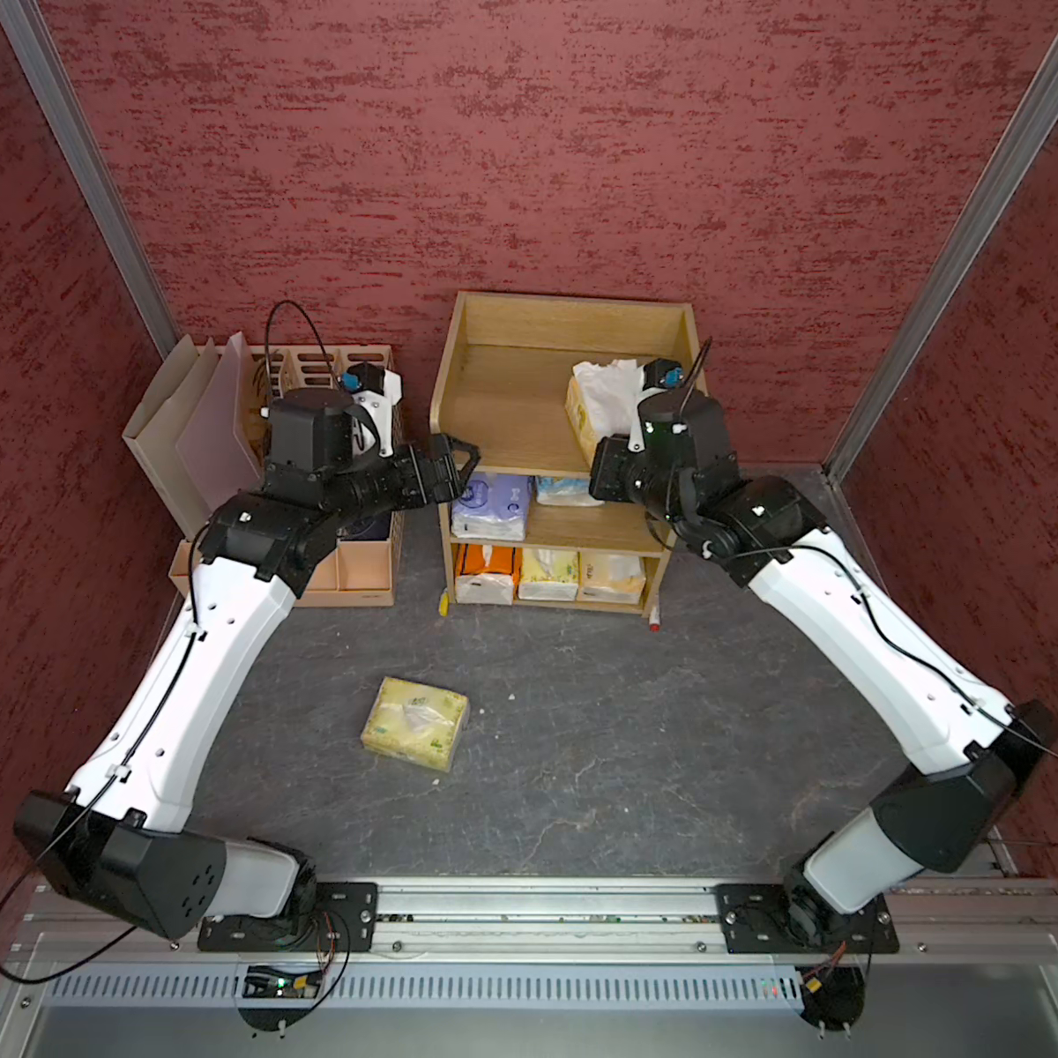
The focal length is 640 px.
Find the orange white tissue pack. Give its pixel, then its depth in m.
(490, 575), 0.969 m
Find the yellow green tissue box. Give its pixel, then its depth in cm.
(402, 715), 85.6 cm
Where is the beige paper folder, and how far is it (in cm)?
(180, 392), 89.3 cm
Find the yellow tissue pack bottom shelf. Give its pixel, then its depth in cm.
(547, 575), 98.0 cm
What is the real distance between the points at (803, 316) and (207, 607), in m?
0.98
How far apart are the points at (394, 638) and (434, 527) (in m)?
0.22
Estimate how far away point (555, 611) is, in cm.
103.0
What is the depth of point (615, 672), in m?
0.97
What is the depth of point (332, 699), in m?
0.94
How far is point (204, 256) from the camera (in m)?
0.95
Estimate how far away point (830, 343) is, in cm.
106.9
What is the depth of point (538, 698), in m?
0.94
